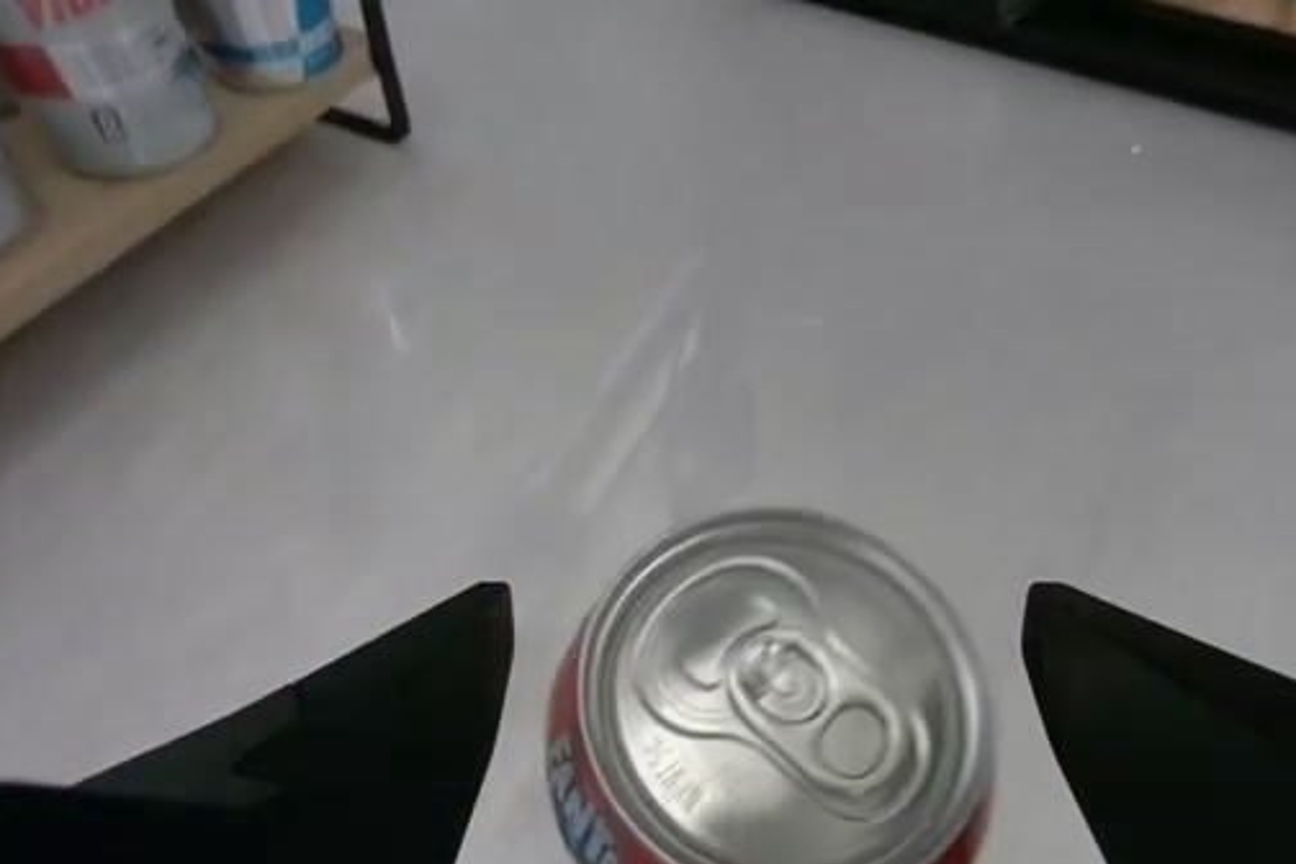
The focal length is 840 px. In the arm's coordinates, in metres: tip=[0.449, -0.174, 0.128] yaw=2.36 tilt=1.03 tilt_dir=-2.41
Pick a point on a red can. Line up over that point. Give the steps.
Red can: at (775, 729)
Going straight down, the gripper lands at: (757, 636)
Error right in the image: about 0.001 m
Error up in the image: about -0.013 m
Image right, in the arm's axes = (cos(yaw), sin(yaw)) = (cos(2.36), sin(2.36)) = (-0.710, 0.704)
Image up, in the arm's axes = (-sin(yaw), cos(yaw)) = (-0.704, -0.710)
Move = error right * image right + error up * image up = 0.001 * (-0.710, 0.704) + (-0.013) * (-0.704, -0.710) = (0.008, 0.010) m
Target = tip + move = (0.449, -0.174) + (0.008, 0.010) = (0.457, -0.164) m
Length of the move = sqrt(0.008^2 + 0.010^2) = 0.013 m
Lined up before the move (within 0.02 m)? 0.013 < 0.02, so yes
